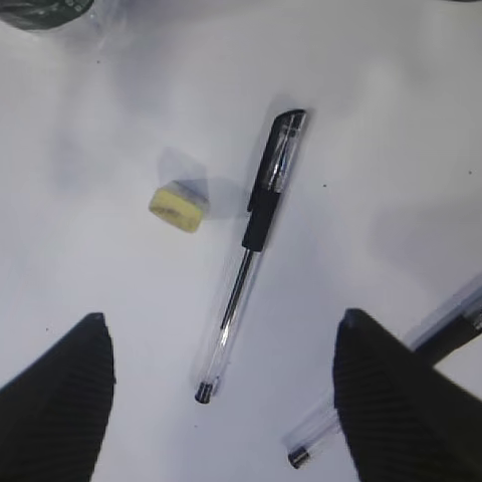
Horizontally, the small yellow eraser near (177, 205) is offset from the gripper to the left.
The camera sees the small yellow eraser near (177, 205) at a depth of 207 mm.
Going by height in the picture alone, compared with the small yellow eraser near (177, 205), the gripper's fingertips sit lower.
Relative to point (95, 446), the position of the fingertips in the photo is higher.
